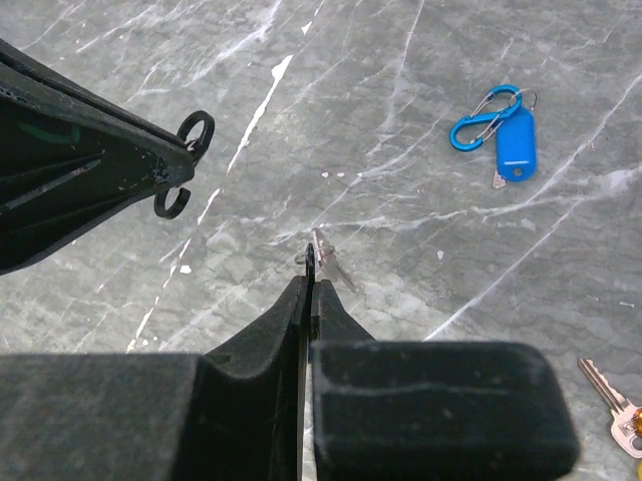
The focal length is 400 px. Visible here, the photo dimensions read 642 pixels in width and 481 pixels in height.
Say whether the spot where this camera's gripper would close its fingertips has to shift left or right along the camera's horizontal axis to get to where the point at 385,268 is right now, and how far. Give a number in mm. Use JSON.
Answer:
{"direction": "right", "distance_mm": 40}

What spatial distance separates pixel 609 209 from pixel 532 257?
0.051 meters

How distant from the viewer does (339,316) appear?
10.1 centimetres

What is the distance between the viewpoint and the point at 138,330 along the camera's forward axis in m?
0.286

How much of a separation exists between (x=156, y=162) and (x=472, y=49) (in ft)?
0.717

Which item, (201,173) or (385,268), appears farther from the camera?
(201,173)

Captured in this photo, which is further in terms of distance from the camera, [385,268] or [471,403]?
[385,268]

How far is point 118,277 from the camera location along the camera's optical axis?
0.298 meters

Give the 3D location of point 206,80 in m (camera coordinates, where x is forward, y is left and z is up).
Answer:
(0.308, 0.096, 0.124)

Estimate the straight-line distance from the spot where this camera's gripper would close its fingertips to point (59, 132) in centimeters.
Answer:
9.8

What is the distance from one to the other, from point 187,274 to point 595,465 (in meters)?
0.274

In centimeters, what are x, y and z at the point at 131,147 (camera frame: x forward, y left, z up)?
(14.3, 7.2, 3.3)

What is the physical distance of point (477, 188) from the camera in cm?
24.6

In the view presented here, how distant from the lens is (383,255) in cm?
25.4

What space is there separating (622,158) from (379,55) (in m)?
0.167

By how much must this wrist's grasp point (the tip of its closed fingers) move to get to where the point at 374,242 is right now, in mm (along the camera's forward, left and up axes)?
(107, -33, 14)

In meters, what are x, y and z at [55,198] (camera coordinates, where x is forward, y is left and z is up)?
(0.129, 0.090, 0.013)

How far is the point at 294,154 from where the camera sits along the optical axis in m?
0.280

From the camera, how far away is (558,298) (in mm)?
226

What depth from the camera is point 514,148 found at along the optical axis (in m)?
0.240

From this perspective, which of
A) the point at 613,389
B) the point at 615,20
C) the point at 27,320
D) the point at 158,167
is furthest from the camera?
the point at 27,320

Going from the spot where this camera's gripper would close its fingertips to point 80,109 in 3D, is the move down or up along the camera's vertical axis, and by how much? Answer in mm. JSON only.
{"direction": "up", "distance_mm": 57}

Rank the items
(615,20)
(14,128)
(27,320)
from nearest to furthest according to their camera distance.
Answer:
(14,128) → (615,20) → (27,320)

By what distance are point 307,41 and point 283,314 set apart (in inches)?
9.94

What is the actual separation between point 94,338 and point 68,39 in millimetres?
267

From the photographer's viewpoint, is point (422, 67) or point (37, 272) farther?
point (37, 272)

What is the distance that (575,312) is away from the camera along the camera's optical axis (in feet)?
0.730
